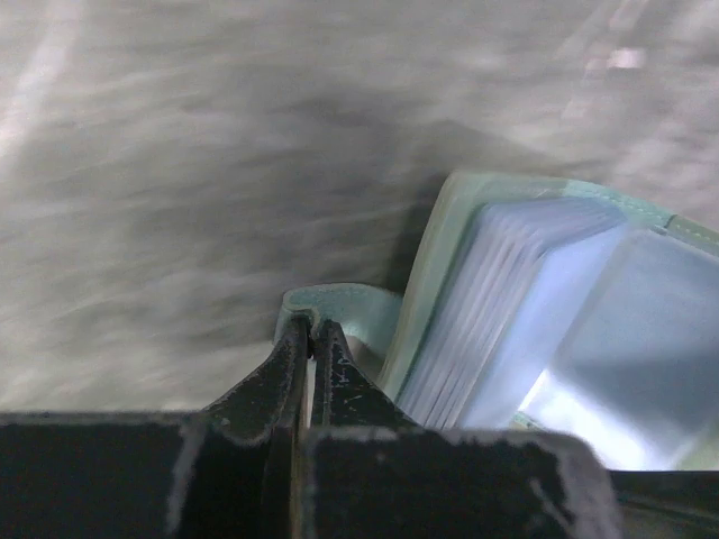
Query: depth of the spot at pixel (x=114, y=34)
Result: 9.2 cm or so.
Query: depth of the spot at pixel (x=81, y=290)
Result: 11.9 cm or so.
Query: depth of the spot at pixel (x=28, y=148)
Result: 9.7 cm or so.
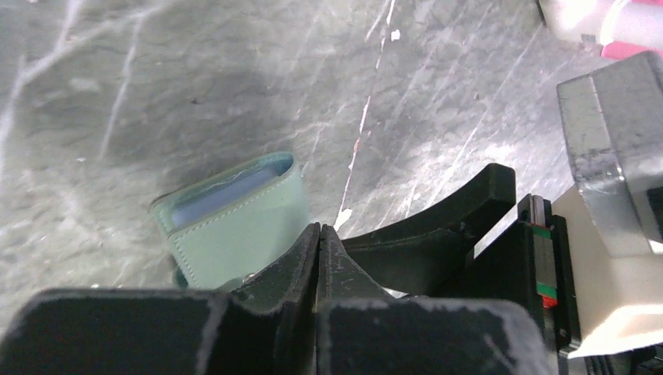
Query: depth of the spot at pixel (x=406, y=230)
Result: 17.1 cm or so.
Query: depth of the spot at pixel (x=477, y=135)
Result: 31.5 cm or so.
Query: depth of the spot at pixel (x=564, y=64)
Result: 34.8 cm or so.
